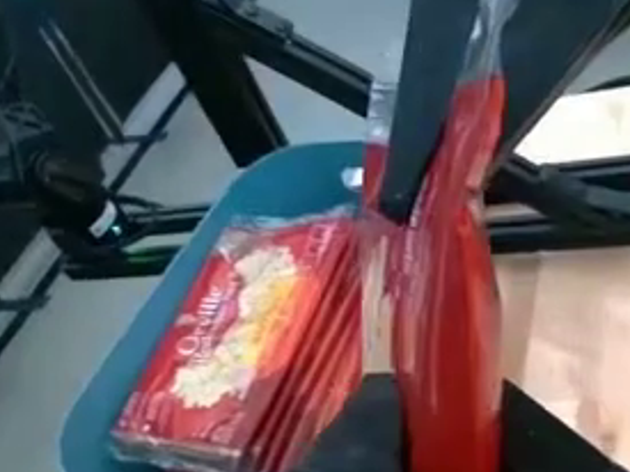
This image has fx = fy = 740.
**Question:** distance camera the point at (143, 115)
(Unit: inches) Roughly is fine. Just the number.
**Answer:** 118

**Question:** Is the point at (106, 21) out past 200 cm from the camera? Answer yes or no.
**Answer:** yes

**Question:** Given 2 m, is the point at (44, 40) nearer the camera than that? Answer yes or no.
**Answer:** no

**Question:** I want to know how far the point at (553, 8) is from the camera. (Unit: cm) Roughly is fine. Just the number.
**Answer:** 9

